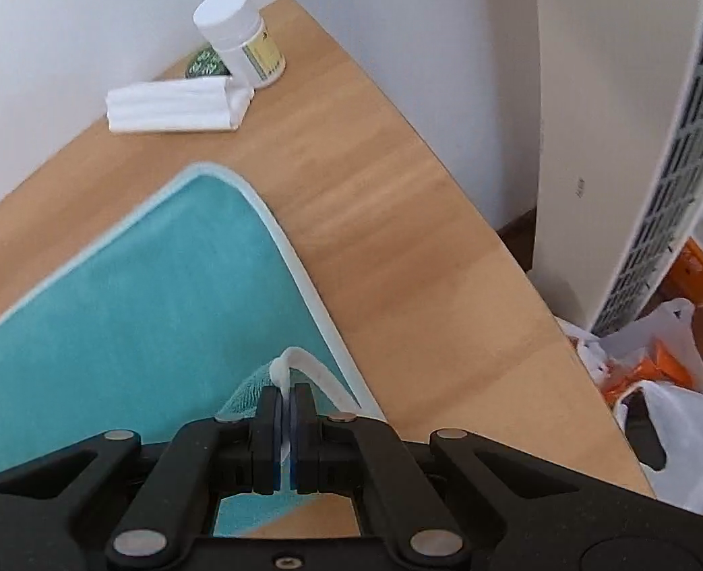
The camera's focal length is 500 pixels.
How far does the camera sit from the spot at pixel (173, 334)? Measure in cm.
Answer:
around 28.3 centimeters
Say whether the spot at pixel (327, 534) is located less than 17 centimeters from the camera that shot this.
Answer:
no
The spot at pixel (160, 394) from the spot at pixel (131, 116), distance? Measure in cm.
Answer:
around 22.5 centimeters
